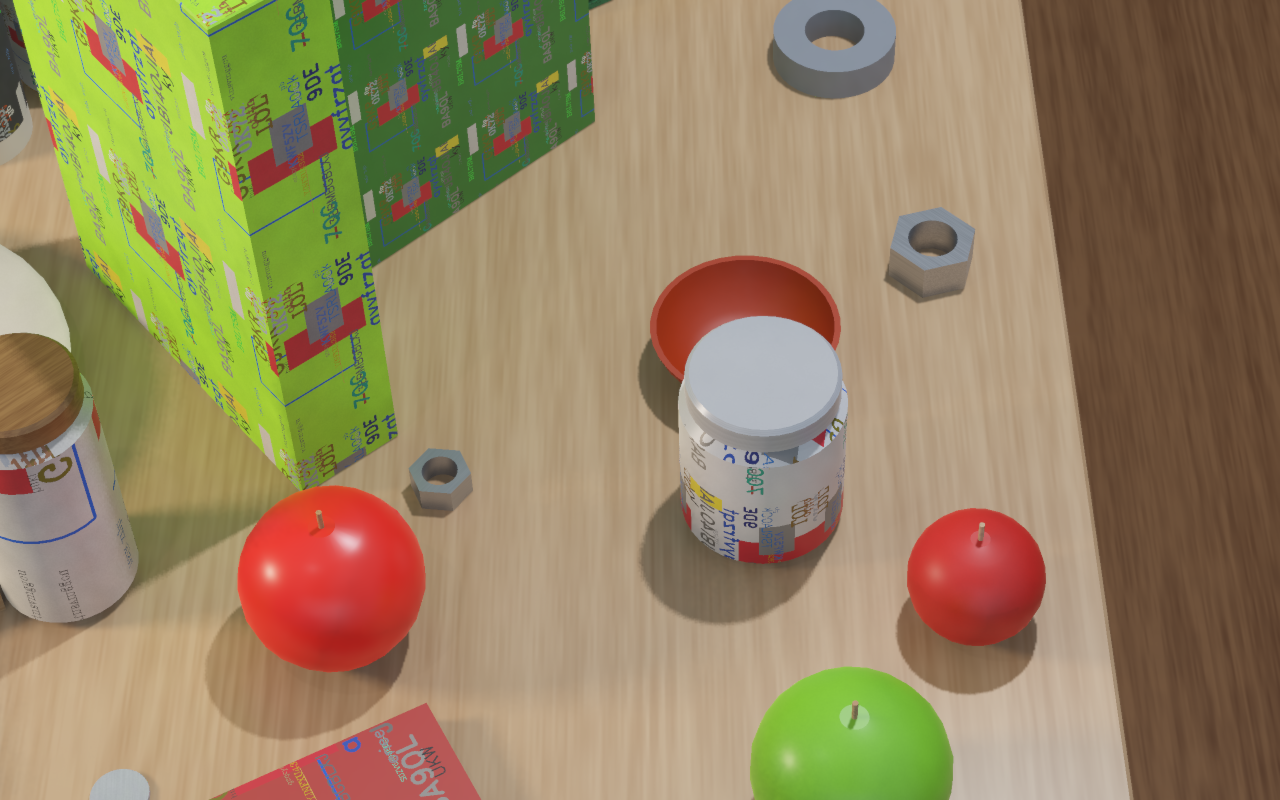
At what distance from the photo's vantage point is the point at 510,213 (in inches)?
53.54

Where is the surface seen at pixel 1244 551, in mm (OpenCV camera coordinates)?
(523, 131, 2290)

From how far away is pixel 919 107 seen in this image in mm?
1401

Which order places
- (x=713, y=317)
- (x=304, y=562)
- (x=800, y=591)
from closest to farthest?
(x=304, y=562), (x=800, y=591), (x=713, y=317)

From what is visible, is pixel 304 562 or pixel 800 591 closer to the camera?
pixel 304 562

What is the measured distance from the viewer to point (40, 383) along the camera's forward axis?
3.654 feet

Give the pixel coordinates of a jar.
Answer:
(762,439)

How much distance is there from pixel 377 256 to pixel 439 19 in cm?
13.6

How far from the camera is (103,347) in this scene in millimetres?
1309

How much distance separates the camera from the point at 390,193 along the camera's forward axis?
4.307 ft

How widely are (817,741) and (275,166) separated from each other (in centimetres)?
32.4

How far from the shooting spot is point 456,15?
1269 mm

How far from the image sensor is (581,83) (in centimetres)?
137.2

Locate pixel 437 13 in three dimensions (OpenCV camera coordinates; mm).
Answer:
(-96, -184, 1258)

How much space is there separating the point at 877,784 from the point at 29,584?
0.391 metres

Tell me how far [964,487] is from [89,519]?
40.1 centimetres

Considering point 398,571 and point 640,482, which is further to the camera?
point 640,482

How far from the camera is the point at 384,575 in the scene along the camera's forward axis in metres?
1.136
